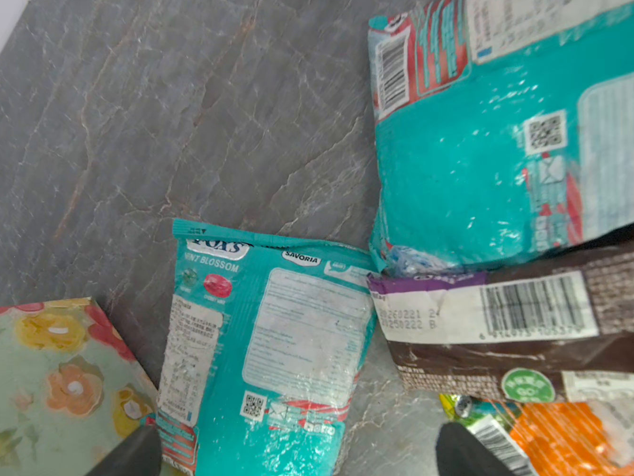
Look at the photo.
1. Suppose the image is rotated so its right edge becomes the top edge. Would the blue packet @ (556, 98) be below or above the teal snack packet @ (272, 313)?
Above
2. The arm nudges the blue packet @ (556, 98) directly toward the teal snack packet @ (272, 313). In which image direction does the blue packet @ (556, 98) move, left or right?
Left
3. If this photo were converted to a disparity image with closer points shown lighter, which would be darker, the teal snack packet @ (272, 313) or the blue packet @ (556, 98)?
The teal snack packet
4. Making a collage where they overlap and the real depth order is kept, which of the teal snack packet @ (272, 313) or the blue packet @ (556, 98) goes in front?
The blue packet
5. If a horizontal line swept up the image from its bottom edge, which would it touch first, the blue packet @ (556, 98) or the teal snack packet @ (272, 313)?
The teal snack packet
